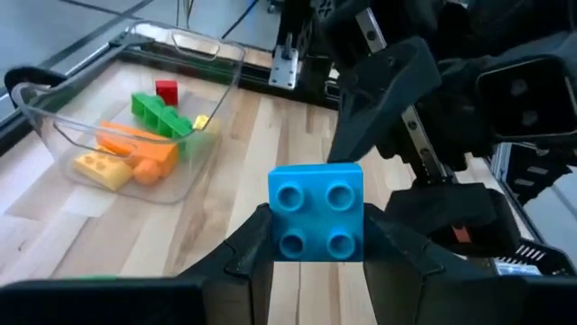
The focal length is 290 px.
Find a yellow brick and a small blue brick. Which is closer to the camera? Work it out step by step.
Yellow brick: pixel (96, 165), depth ≈ 31.9 cm
Small blue brick: pixel (315, 190), depth ≈ 9.3 cm
Compare the depths: 9.3 < 31.9
Closer: small blue brick
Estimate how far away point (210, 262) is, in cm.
6.4
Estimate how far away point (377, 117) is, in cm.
13.8
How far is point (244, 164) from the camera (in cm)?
41.4
